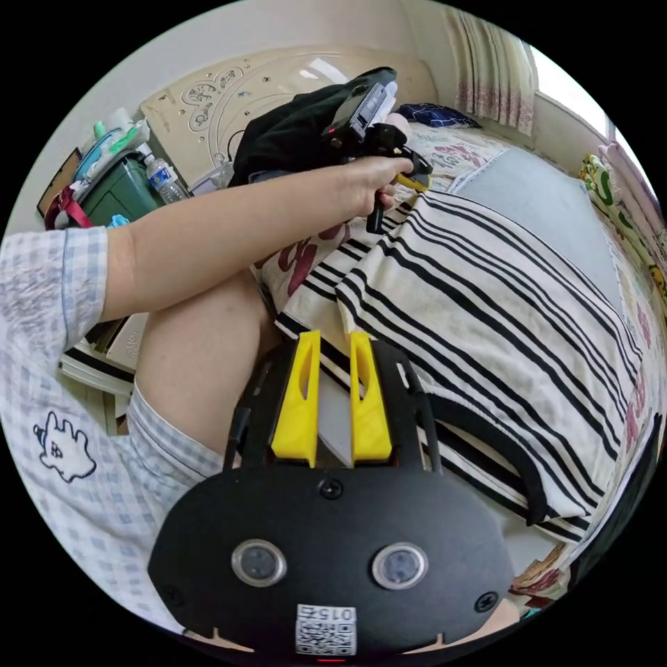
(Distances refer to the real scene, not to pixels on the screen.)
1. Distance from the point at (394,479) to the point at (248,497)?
Around 4.1 centimeters.
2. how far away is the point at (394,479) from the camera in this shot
Around 4.5 centimeters.
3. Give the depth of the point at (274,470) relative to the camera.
Around 4.8 centimeters.
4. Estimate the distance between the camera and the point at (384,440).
Around 6.1 centimeters.
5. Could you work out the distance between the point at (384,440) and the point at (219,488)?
Around 5.6 centimeters.
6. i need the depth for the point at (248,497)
Around 4.1 centimeters.
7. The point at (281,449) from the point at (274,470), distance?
Around 1.2 centimeters.
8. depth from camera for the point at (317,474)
Around 4.8 centimeters.
